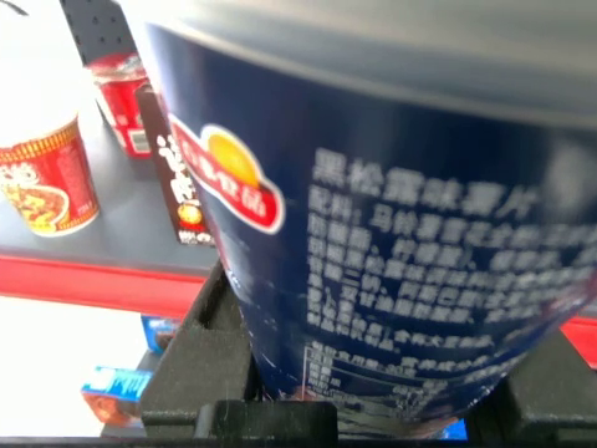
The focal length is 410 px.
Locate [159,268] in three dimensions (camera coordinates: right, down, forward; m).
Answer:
(-0.124, 0.040, 0.366)

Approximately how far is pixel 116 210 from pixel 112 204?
15 millimetres

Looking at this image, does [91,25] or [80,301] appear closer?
[80,301]

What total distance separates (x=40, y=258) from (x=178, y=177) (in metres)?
0.161

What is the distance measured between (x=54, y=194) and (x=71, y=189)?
0.050 feet

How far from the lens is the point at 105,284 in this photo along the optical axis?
37.1cm

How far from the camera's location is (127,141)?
50.4 centimetres

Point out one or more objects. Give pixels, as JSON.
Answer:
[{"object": "blue can", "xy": [421, 187]}]

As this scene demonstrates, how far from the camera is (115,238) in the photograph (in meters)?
0.394

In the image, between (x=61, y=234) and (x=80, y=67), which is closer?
(x=61, y=234)

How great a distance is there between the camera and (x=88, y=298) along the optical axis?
377 mm

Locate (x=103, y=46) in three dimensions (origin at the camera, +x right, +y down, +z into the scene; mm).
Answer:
(-260, -236, 551)

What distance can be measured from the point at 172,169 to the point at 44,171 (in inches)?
4.80

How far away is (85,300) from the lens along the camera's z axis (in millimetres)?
378

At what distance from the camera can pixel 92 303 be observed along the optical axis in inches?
14.85

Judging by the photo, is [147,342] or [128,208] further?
[147,342]

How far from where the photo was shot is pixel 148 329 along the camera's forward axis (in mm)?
713

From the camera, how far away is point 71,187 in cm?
38.4
